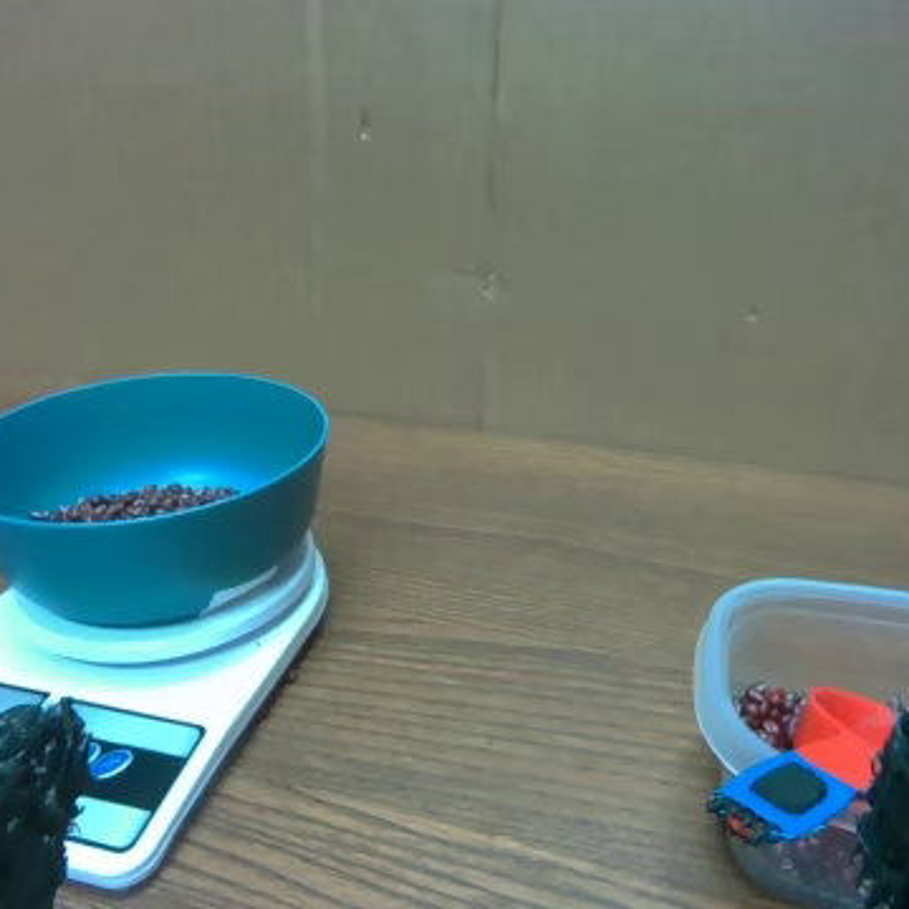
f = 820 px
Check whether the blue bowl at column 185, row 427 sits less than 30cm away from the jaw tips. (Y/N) N.
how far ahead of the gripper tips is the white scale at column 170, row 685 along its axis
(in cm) 20.0cm.
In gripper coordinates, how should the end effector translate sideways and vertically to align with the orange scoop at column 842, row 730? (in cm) Right 11.5cm, down 12.3cm.
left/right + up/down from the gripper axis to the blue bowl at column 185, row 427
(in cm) Left 17.1cm, down 10.7cm.
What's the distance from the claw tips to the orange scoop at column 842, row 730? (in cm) 21.5cm.
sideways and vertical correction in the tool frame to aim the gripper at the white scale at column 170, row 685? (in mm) Left 135mm, down 162mm.
